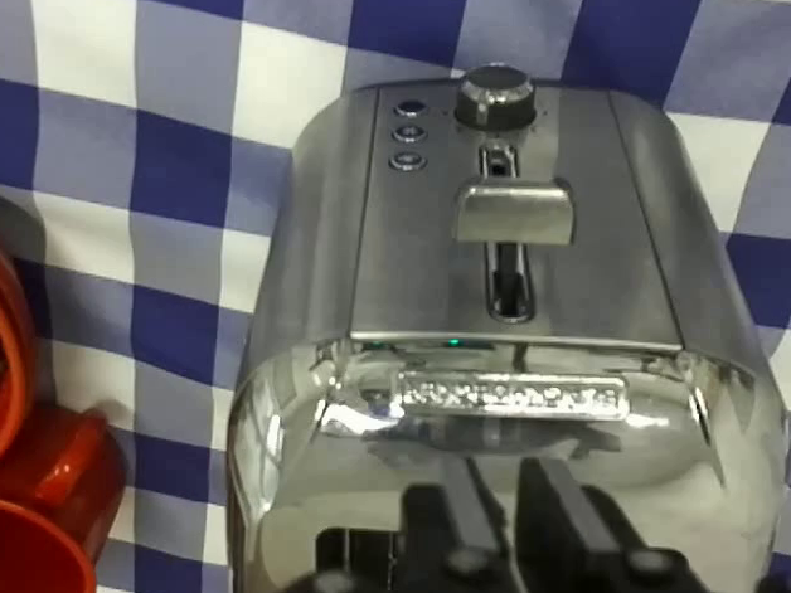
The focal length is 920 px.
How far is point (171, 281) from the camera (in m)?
0.419
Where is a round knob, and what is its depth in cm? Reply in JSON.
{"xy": [498, 90], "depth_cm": 29.7}
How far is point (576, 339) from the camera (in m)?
0.222
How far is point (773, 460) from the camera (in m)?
0.224
